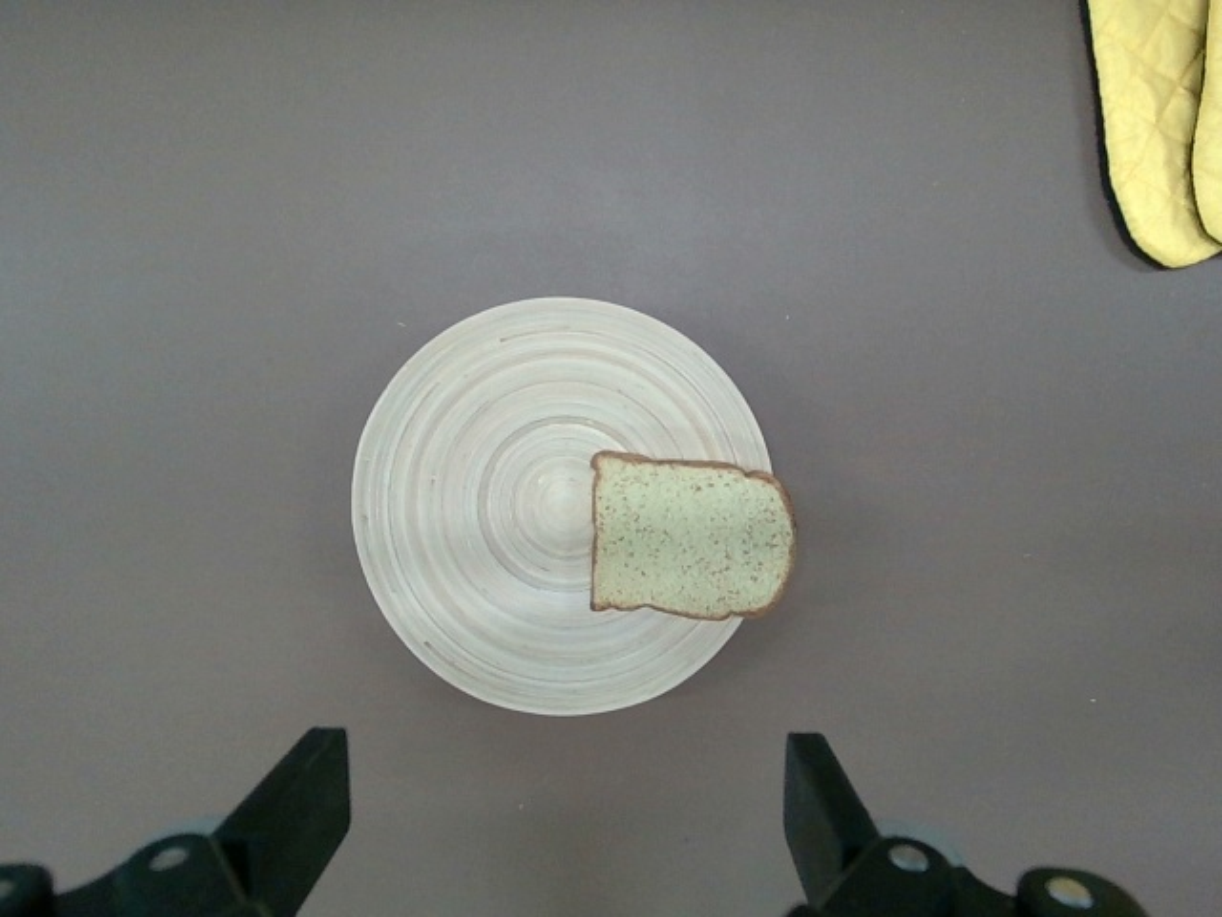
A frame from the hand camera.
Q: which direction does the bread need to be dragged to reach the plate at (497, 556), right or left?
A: left
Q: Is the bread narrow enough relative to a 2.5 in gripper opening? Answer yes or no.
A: No
